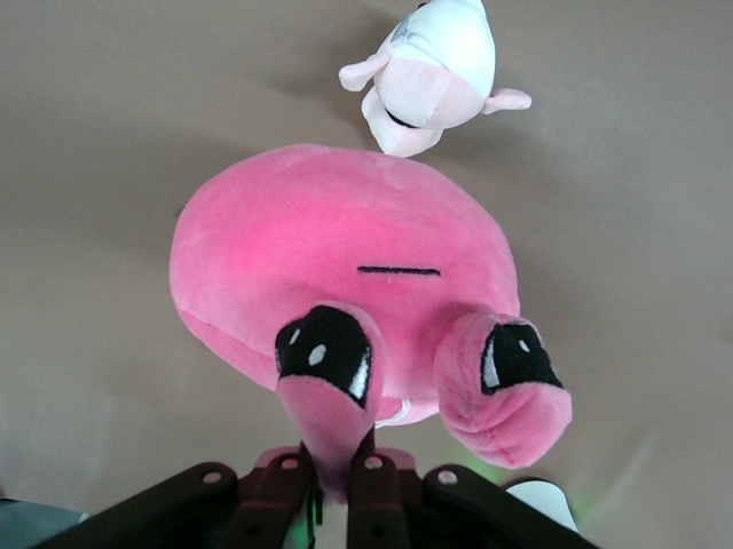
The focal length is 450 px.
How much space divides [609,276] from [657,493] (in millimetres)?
447

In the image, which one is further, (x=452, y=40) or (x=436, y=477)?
(x=452, y=40)

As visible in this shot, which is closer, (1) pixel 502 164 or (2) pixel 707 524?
(1) pixel 502 164

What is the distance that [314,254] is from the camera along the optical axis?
0.172 meters

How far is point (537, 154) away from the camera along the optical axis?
0.542 meters

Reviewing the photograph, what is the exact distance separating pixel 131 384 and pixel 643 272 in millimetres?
722

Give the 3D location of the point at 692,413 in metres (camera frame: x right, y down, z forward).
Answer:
(0.523, 0.218, 0.713)

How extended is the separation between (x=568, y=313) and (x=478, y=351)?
0.534 metres

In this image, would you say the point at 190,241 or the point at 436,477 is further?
the point at 190,241

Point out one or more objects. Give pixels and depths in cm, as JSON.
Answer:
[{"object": "pink toy", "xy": [345, 263], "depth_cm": 17.1}]

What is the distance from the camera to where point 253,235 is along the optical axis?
0.577ft

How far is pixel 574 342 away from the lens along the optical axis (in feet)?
2.107

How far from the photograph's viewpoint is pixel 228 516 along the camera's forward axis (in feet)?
0.353

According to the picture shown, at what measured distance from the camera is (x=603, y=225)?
1.913ft

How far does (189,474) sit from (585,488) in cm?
81.9

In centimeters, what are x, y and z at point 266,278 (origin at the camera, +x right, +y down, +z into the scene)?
(-4.0, 0.0, 17.3)

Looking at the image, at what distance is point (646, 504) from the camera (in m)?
0.778

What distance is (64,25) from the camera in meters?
0.448
